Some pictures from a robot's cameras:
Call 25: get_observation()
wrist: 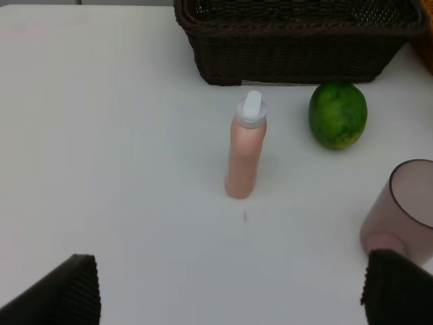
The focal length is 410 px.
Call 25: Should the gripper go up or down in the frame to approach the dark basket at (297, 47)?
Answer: up
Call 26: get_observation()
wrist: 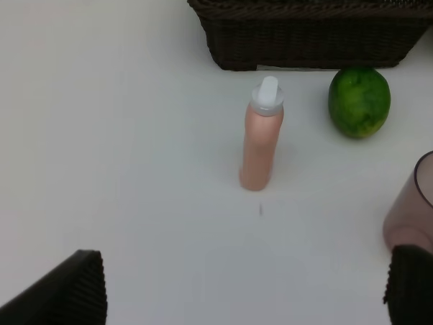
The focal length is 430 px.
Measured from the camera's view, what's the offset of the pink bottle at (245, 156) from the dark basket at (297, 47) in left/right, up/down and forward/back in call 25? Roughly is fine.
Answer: 7 cm left, 13 cm down, 11 cm back
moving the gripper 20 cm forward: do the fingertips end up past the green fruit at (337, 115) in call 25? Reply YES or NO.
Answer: NO
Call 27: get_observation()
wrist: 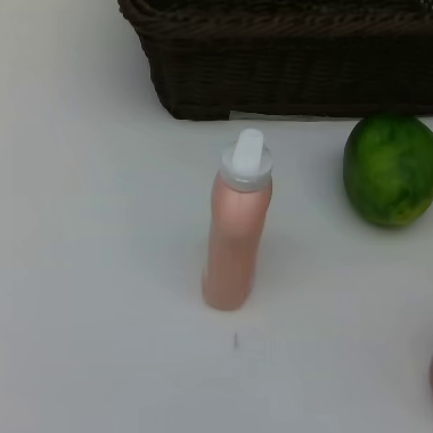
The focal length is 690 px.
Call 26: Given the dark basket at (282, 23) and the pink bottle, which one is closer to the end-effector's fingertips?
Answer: the pink bottle
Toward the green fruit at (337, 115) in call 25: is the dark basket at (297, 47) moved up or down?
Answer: down
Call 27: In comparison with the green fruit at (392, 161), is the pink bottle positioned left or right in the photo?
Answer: left
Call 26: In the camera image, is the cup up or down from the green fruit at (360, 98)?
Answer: down
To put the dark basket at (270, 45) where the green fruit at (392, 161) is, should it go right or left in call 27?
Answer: right
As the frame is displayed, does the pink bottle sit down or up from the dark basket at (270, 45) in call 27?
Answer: down
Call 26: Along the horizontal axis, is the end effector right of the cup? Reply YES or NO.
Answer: NO
